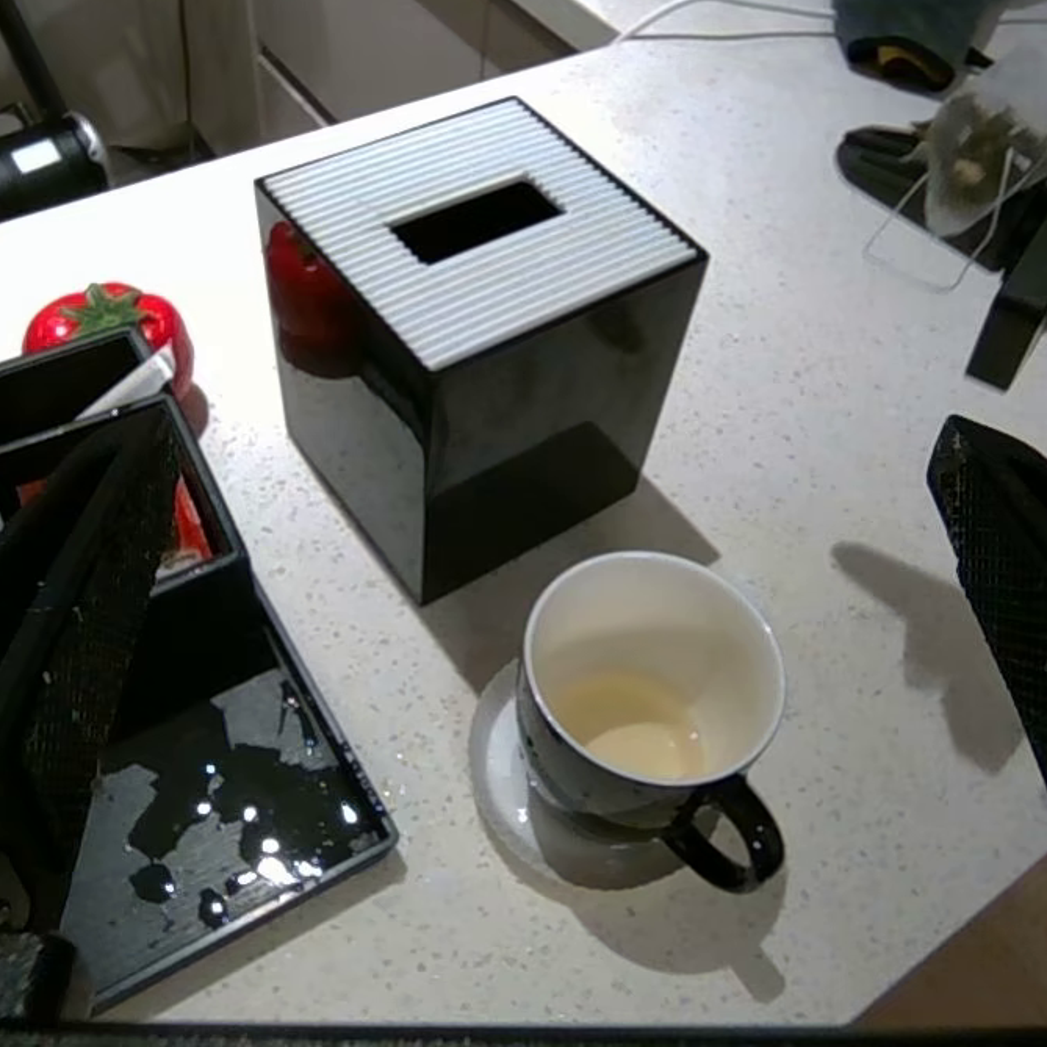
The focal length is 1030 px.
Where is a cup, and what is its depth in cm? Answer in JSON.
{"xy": [650, 705], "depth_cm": 40.9}
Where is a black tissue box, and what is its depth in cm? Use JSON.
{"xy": [482, 282], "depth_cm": 38.3}
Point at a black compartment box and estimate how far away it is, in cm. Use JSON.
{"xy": [240, 817], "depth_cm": 40.3}
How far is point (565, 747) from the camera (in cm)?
33.5
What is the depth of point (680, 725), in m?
0.405
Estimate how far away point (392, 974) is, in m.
0.374
